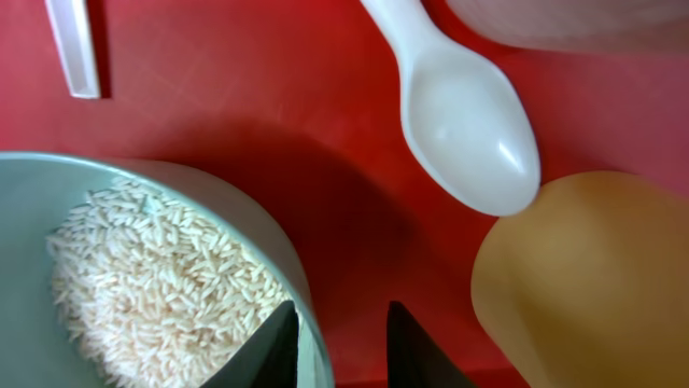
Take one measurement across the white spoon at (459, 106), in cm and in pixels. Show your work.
Actual size ≈ 5.8 cm
Edge pixels: (433, 23), (494, 215)
Size in pixels = √((494 - 433)² + (215 - 23)²) = 201 px
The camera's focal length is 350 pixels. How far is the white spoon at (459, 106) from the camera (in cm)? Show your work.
Distance from the camera = focal length · actual size / size in pixels = 350 · 5.8 / 201 = 10.1 cm
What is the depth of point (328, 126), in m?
0.110
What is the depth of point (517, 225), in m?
0.107
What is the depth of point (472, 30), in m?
0.102
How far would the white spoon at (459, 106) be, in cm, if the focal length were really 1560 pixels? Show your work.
Distance from the camera = focal length · actual size / size in pixels = 1560 · 5.8 / 201 = 45.0 cm
